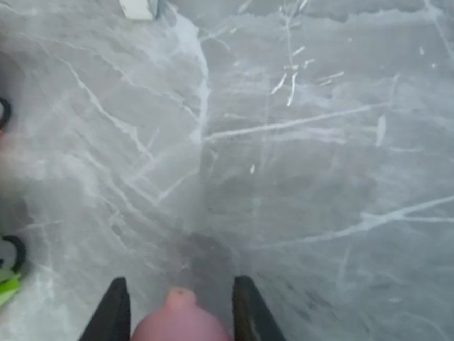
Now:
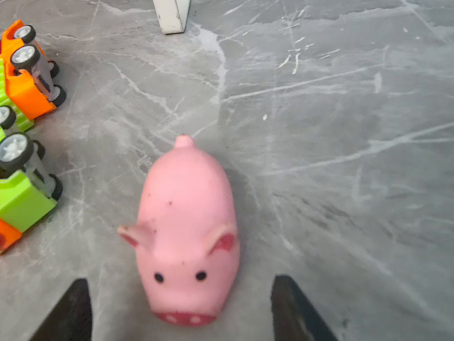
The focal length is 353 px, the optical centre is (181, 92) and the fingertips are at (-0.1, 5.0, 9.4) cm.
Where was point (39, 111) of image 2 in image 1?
out of view
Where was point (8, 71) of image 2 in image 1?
out of view
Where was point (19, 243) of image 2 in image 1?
out of view
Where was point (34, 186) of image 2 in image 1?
out of view
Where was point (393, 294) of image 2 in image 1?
out of view
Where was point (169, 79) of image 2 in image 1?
[140, 96]
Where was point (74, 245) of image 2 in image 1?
[48, 324]
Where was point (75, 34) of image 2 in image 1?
[10, 0]
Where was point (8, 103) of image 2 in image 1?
out of view
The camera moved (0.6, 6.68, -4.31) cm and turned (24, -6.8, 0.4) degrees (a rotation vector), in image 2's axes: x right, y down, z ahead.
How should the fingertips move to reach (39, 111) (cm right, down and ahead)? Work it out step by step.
Same point in image 1: out of view, so can't triangulate
Depth by eye ≈ 16.7 cm
Right of the camera = (x - centre x) × depth / focal length = (39 - 181) × 16.7 / 353 = -6.7 cm
Down from the camera = (y - centre y) × depth / focal length = (111 - 92) × 16.7 / 353 = 0.9 cm
Offset = (right, down, depth) - fingertips = (-6.7, 0.9, 16.7) - (-0.1, 5.0, 9.4) = (-6.6, -4.1, 7.3) cm
Between the fingers? no
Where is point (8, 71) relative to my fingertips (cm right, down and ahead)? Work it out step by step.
Same point in image 1: out of view, so can't triangulate
Depth by eye ≈ 16.1 cm
Right of the camera = (x - centre x) × depth / focal length = (8 - 181) × 16.1 / 353 = -7.9 cm
Down from the camera = (y - centre y) × depth / focal length = (71 - 92) × 16.1 / 353 = -1.0 cm
Offset = (right, down, depth) - fingertips = (-7.9, -1.0, 16.1) - (-0.1, 5.0, 9.4) = (-7.8, -6.0, 6.7) cm
Between the fingers? no
